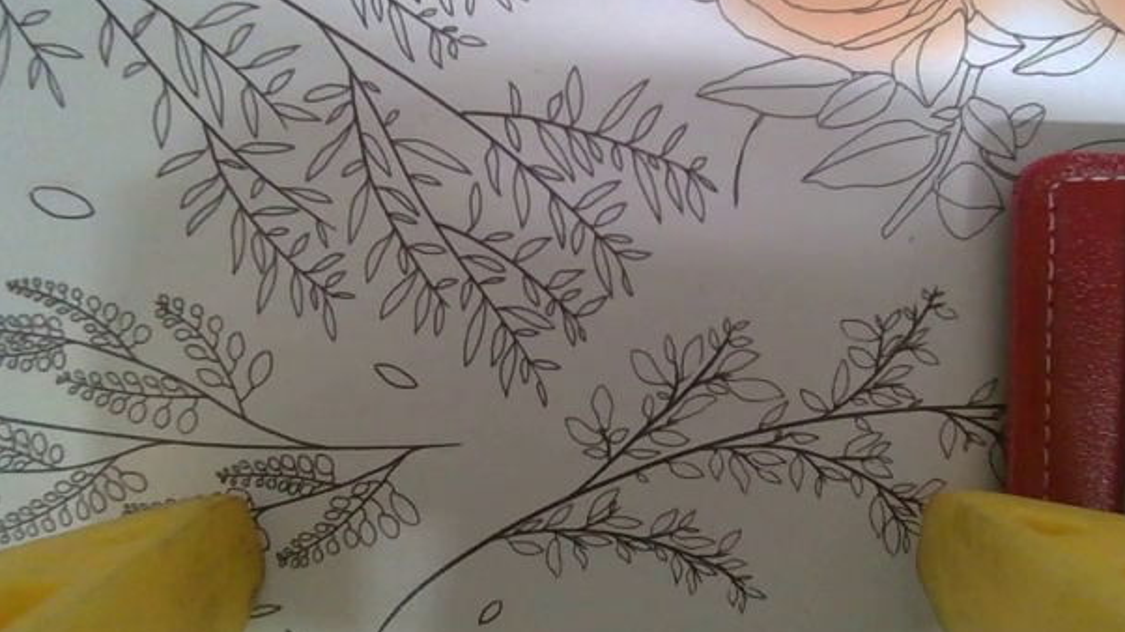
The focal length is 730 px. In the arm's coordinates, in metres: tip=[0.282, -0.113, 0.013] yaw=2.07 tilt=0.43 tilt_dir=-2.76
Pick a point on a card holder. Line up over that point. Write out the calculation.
Card holder: pixel (1064, 328)
Going straight down, the gripper lands at: (613, 516)
Gap right in the image ≈ 0.057 m
Gap up in the image ≈ 0.025 m
Image right, in the arm's axes = (cos(yaw), sin(yaw)) = (cos(2.07), sin(2.07)) = (-0.479, 0.878)
Image up, in the arm's axes = (-sin(yaw), cos(yaw)) = (-0.878, -0.479)
Move = gap right × image right + gap up × image up = 0.057 × (-0.479, 0.878) + 0.025 × (-0.878, -0.479) = (-0.049, 0.038) m
Goal = tip + move = (0.282, -0.113) + (-0.049, 0.038) = (0.233, -0.075) m
Length of the move = √((-0.049)² + 0.038²) = 0.062 m
Lined up to begin with (within 0.02 m)? 0.062 ≥ 0.02, so no
